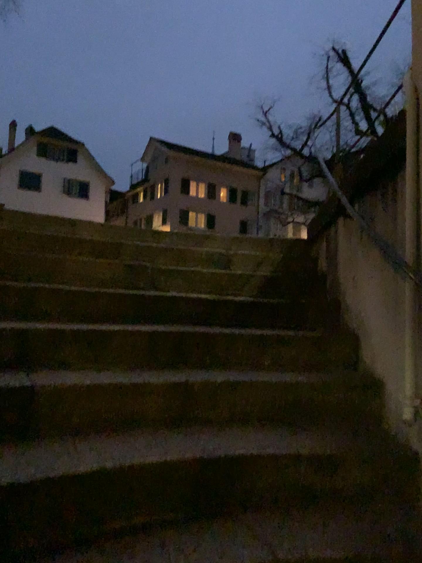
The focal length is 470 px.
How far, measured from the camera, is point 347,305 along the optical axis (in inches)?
93.9

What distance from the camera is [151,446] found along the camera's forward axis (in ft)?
5.14

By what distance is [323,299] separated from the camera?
2.71 metres

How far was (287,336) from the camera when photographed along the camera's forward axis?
92.7 inches

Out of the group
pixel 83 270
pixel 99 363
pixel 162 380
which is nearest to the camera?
pixel 162 380

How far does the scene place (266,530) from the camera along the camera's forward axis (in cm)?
136

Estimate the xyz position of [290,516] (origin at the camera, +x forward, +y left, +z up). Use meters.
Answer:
(1.42, -0.24, -0.73)

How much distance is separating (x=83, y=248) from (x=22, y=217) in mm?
501

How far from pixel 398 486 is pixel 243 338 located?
964 millimetres

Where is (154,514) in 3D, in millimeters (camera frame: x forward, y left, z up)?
(1352, 163, -692)

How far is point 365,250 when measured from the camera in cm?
207

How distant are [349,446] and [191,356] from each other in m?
0.77

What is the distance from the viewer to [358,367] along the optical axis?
2.08m

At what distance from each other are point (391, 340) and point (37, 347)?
4.58 ft

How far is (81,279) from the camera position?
2.53 m

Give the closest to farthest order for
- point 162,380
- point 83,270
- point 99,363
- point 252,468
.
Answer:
1. point 252,468
2. point 162,380
3. point 99,363
4. point 83,270

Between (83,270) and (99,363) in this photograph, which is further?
(83,270)

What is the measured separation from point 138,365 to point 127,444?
443mm

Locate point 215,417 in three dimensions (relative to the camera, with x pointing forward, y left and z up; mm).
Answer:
(1796, -20, -547)

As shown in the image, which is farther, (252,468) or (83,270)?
(83,270)

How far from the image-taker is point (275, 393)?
187 centimetres

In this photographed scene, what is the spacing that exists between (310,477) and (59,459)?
797mm
